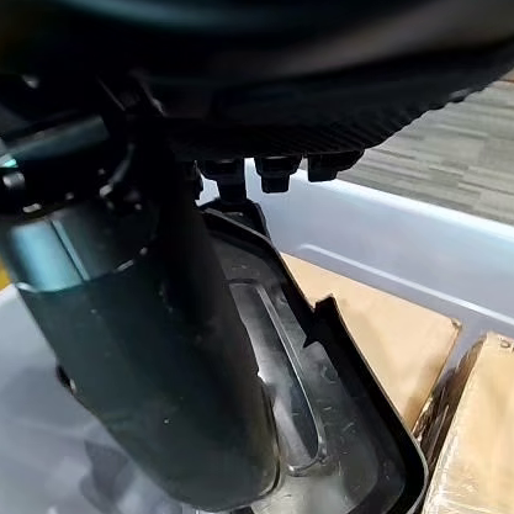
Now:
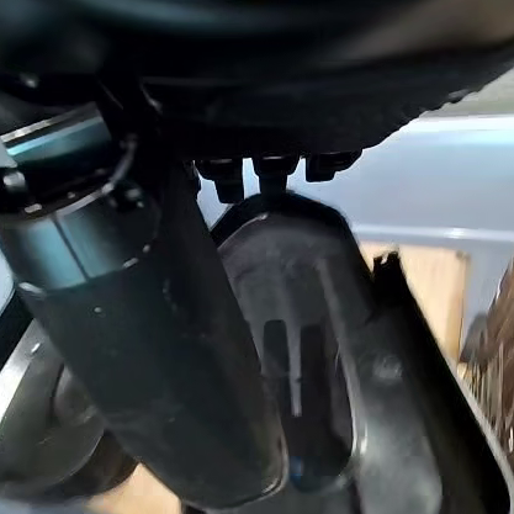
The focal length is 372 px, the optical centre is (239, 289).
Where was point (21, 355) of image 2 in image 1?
hidden
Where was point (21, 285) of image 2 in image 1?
on the gripper
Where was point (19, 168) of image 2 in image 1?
on the gripper
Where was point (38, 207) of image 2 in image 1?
on the gripper
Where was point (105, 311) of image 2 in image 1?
on the gripper
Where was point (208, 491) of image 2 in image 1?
on the gripper
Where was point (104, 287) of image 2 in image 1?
on the gripper
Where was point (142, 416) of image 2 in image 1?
on the gripper
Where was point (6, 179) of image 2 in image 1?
on the gripper
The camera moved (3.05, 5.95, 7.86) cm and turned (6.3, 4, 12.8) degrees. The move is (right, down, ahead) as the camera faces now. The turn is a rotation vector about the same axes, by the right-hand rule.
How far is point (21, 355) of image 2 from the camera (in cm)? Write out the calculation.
In image 1: hidden, so can't triangulate
Estimated depth ≈ 28.9 cm
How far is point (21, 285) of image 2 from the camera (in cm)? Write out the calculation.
In image 1: it moves with the camera, so can't triangulate
Estimated depth ≈ 5.6 cm
